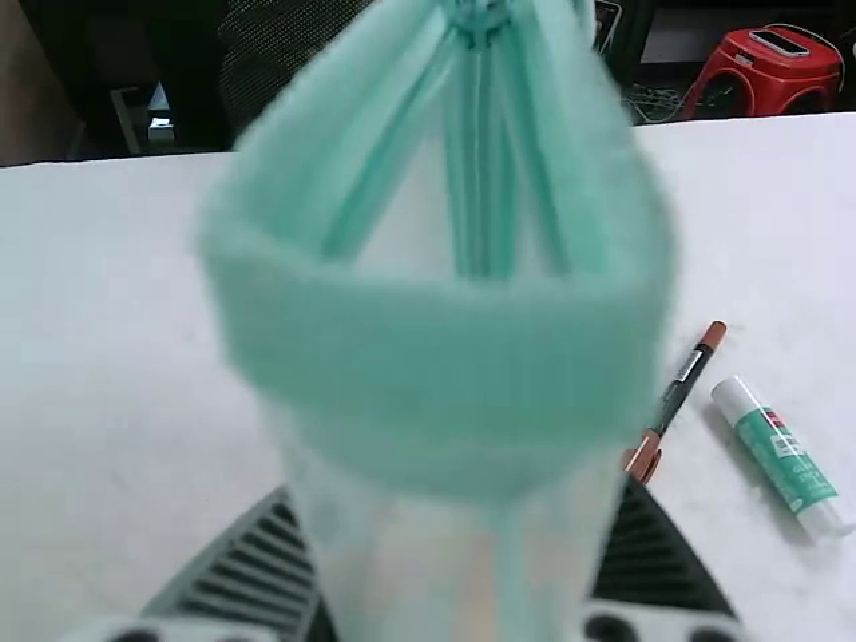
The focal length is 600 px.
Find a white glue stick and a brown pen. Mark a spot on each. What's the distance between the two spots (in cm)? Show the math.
White glue stick: pixel (779, 456), depth ≈ 26.4 cm
Brown pen: pixel (676, 393), depth ≈ 29.7 cm
Difference in the image plane ≈ 3.9 cm
Depth difference = 29.7 − 26.4 = 3.3 cm
Distance = √(difference in the image plane² + depth difference²) = √(3.9² + 3.3²) = 5.1 cm
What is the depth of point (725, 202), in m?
0.430
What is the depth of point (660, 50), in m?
1.448
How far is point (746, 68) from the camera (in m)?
1.211
